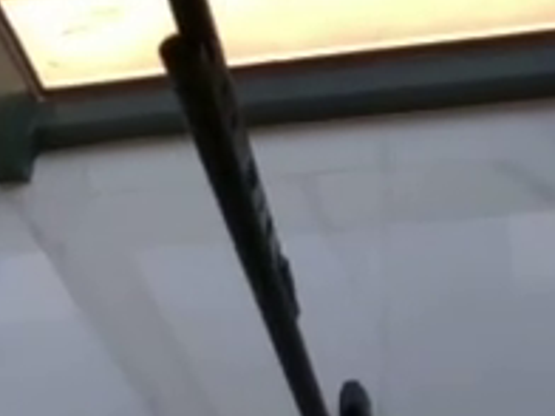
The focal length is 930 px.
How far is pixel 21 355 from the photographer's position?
105.6 cm

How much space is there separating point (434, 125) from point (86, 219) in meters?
0.444

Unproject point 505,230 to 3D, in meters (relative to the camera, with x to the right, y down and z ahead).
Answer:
(0.253, 0.027, 1.054)

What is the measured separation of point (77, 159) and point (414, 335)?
50.9 centimetres

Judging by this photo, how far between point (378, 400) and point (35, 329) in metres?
0.410

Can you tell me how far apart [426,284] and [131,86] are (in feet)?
1.552

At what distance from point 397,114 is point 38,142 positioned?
46.8 centimetres

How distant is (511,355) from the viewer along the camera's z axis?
96.2 centimetres

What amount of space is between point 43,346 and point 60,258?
122mm

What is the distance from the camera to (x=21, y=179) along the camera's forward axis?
3.993 ft

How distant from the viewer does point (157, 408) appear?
99.0 cm

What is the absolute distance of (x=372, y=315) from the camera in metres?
1.018

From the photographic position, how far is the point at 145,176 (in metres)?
1.191

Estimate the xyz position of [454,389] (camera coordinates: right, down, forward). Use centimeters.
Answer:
(18.1, 18.7, 95.1)

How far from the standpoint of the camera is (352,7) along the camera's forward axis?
1187mm

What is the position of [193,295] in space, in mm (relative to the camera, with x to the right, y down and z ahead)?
(-97, 102, 1071)

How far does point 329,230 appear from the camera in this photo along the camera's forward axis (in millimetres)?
1095

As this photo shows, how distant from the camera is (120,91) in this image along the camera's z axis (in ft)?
4.037
